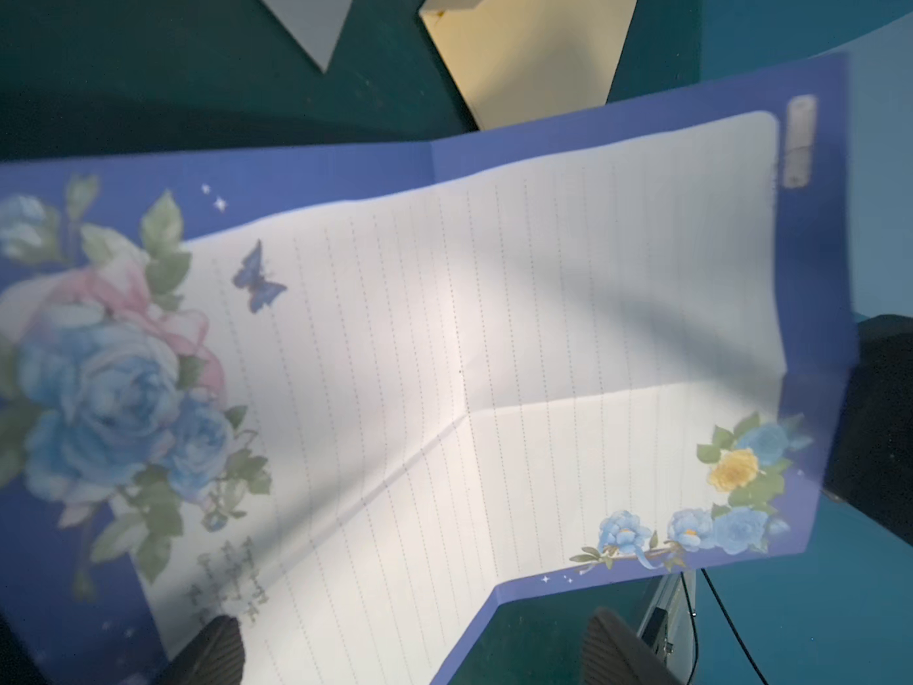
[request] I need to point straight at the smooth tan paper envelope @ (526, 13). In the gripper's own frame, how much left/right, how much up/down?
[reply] 4.5 centimeters to the right and 12.5 centimeters up
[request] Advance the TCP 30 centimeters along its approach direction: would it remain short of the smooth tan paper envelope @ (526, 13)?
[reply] nope
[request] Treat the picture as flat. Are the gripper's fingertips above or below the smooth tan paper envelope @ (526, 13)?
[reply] below
